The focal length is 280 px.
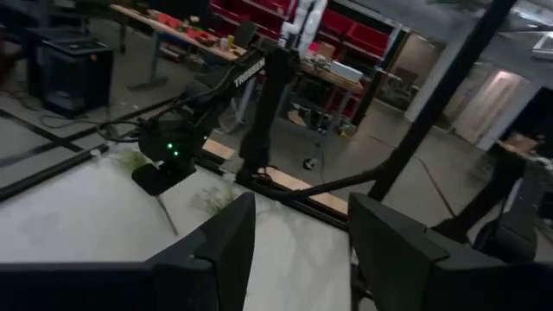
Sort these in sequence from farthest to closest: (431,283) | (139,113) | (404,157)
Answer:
(139,113)
(404,157)
(431,283)

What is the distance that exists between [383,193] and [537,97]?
19.717ft

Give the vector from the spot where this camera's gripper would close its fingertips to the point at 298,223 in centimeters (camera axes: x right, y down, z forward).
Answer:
(4.9, 17.0, 70.1)

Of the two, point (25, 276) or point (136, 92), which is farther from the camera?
point (136, 92)

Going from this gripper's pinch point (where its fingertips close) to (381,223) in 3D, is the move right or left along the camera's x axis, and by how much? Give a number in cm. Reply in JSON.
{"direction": "right", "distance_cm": 1.9}

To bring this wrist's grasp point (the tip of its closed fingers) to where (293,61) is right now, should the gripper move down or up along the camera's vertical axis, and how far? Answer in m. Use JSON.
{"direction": "up", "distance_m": 0.242}

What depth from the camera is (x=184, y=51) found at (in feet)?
15.219

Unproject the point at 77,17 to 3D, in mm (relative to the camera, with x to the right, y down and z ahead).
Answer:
(-2472, -1728, 3405)

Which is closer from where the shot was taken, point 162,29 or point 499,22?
point 499,22

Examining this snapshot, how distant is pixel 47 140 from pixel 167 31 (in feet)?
5.143

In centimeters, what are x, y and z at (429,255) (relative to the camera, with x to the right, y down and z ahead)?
(3.3, 2.1, 6.0)

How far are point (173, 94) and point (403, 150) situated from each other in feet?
10.813

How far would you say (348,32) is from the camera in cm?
382.0

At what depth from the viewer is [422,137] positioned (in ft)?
2.245

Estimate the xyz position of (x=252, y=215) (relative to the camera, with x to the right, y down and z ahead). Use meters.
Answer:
(-0.009, 0.019, 0.094)

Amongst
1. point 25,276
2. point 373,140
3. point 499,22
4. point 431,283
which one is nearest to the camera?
point 25,276

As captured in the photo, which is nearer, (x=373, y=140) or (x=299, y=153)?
(x=299, y=153)

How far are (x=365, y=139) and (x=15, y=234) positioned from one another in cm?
439.1

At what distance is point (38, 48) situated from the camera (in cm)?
214.3

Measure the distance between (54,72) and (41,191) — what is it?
219.0cm

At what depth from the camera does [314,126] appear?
3.352m

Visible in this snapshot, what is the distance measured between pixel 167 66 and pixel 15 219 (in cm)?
424.8

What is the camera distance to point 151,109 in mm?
2907

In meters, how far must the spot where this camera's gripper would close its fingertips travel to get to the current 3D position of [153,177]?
0.477

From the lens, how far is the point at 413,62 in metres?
5.026

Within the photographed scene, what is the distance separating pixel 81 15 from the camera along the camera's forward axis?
3.455m

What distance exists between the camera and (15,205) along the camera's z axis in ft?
1.743
